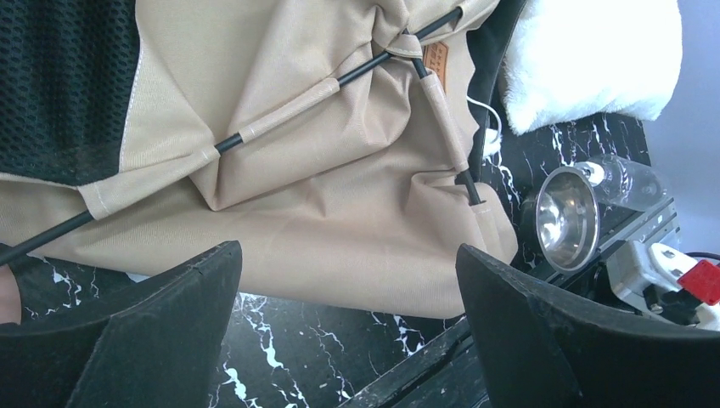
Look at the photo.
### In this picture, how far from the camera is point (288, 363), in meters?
0.316 meters, roughly.

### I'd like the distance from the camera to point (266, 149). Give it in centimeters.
24.2 centimeters from the camera.

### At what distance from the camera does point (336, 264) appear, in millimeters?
Its depth is about 257 millimeters.

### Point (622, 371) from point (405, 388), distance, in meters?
They're about 0.358 meters apart.

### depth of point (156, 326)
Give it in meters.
I'd say 0.086 meters.

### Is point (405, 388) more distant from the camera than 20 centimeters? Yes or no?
Yes.

